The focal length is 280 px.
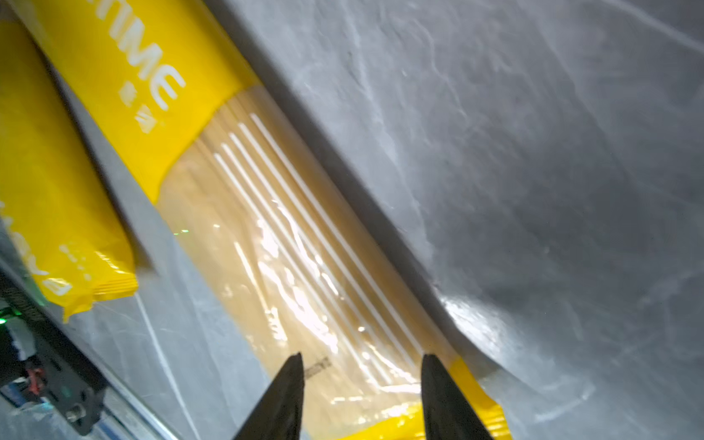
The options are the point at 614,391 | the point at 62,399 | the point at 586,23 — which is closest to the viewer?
the point at 586,23

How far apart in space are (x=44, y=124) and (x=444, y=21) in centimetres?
22.0

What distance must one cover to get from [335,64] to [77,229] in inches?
6.93

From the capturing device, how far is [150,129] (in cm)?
11.8

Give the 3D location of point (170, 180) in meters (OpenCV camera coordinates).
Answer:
(-0.076, -0.016, 0.121)

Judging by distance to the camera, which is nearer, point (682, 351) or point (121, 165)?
point (682, 351)

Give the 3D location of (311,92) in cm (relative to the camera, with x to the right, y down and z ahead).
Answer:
(-1.7, -5.0, 11.6)

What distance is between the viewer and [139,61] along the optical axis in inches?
4.40

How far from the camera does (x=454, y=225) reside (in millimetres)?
108

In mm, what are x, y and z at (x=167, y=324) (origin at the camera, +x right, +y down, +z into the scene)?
(-122, 65, 194)

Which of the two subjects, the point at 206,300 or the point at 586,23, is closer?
the point at 586,23

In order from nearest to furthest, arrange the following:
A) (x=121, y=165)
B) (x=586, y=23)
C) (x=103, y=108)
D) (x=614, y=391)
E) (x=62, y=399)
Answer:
(x=586, y=23) → (x=614, y=391) → (x=103, y=108) → (x=121, y=165) → (x=62, y=399)

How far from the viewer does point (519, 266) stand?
10.4 cm

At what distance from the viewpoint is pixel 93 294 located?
181 millimetres

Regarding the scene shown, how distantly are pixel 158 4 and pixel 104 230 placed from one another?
5.07 inches

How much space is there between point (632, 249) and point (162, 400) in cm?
29.1

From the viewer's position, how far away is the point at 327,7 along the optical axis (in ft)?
0.344

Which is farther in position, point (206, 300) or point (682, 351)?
point (206, 300)

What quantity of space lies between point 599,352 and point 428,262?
6.6 cm

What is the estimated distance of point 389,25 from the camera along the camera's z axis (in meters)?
0.099

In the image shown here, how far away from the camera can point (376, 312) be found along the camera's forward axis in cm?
10.7

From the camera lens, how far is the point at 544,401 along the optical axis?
11.4cm

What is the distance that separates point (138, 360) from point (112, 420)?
8.4 centimetres
